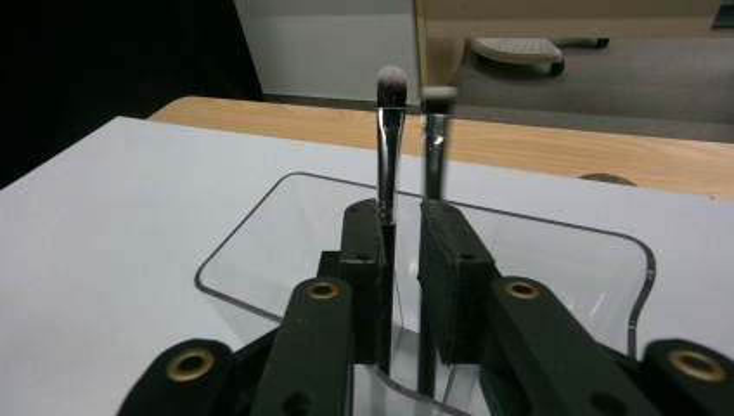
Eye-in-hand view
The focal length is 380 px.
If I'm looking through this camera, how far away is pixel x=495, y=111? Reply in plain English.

Pixel x=495, y=111 sits about 1.45 m away.

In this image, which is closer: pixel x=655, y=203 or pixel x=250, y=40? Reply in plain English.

The nearer one is pixel x=655, y=203.

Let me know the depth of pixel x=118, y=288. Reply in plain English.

Maybe 0.26 m.

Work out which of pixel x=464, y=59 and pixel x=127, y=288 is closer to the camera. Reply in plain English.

Pixel x=127, y=288 is the nearer one.

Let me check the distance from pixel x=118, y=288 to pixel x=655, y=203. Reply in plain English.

Estimated: 0.37 m.

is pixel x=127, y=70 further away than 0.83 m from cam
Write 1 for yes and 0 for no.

1

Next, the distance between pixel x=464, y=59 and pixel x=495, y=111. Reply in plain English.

Close to 0.52 m.

